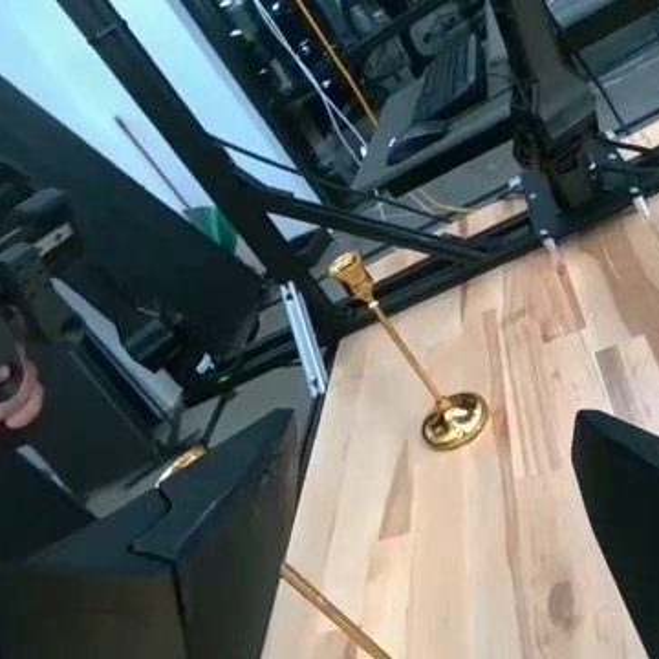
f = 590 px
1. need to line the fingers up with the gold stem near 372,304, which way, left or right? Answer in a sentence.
The side of the gripper that the gold stem near 372,304 is on is the left.
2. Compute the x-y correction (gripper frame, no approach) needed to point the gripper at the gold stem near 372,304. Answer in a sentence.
In the gripper frame, pointing the fingers straight at the gold stem near 372,304 calls for a shift of 1.0 in to the left and 3.8 in down.
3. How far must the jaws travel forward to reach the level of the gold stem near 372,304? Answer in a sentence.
The remaining forward travel before the fingers are even with the gold stem near 372,304 is 14.3 in.
